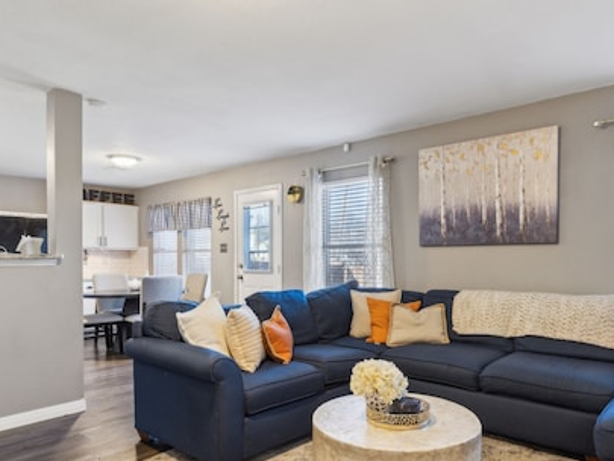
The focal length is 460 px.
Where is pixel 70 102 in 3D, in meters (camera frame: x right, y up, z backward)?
(-1.79, 0.96, -3.76)

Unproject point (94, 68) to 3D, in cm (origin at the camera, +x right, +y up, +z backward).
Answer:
(-140, 106, -329)

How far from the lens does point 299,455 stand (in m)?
2.61

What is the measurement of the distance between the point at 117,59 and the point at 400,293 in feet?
8.97

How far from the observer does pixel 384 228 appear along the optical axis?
4563 mm

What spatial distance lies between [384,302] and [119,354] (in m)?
3.60

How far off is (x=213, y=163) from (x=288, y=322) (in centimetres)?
327

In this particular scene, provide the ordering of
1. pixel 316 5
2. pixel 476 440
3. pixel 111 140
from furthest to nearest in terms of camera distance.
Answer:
pixel 111 140
pixel 316 5
pixel 476 440

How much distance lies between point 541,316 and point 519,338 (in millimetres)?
234

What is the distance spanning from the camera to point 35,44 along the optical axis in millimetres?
2964

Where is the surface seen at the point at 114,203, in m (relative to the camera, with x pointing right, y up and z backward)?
(-3.18, 0.42, -8.05)

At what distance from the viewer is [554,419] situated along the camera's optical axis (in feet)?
8.08

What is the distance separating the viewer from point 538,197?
360 centimetres

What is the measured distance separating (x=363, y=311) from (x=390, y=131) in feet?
6.12

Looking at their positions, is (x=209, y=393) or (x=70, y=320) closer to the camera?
(x=209, y=393)

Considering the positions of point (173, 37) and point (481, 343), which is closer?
point (173, 37)

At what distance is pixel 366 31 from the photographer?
2.66 meters

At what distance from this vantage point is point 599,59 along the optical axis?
293 cm

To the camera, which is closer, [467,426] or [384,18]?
[467,426]

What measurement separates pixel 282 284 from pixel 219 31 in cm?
343

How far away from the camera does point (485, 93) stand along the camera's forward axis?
3564 mm

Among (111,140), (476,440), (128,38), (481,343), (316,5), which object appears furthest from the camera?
(111,140)

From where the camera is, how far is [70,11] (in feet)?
8.41
